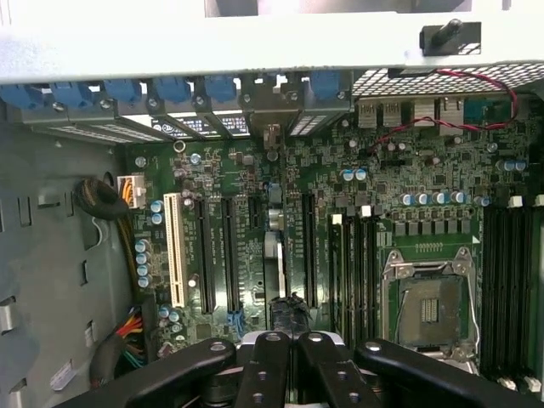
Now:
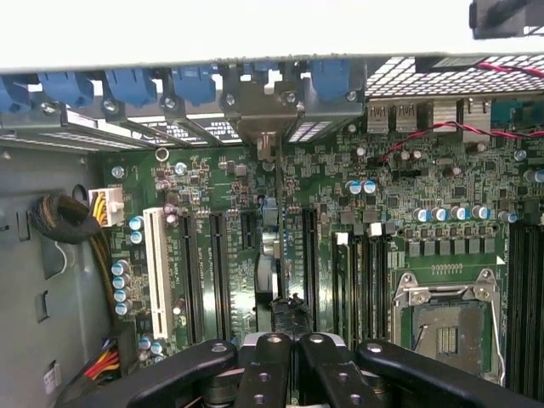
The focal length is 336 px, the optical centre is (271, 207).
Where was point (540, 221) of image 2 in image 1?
[508, 204]
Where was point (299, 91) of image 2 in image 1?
[300, 91]
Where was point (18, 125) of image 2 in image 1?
[81, 118]
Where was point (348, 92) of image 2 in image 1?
[338, 92]
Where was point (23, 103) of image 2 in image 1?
[88, 100]
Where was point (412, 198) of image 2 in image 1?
[398, 185]
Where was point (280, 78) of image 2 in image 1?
[285, 81]
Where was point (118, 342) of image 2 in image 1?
[142, 309]
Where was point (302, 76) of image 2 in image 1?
[302, 79]
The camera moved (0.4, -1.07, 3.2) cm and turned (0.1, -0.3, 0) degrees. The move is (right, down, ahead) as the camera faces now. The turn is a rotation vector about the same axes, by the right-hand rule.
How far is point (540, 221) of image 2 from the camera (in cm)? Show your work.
In image 1: (508, 204)
Lens distortion: small
Corrected for the turn = (508, 204) rotated by (-0.1, 0.3, 0) degrees = (511, 205)
Disparity in x = 511 - 540 = -29 px
Pixels from centre = 511 - 271 = 240 px
Depth = (focal length * move right - pixels from centre * move ahead) / disparity = (336 * 0.4 - 240 * 3.2) / (-29) = (134.4 - 768) / (-29) = -633.6 / (-29) = 21.8 cm
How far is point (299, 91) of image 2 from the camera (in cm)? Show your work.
In image 1: (300, 91)
Lens distortion: small
Corrected for the turn = (300, 91) rotated by (-0.1, 0.3, 0) degrees = (302, 92)
Disparity in x = 302 - 299 = 3 px, too small to triangulate
Depth by eye ≈ 11.2 cm
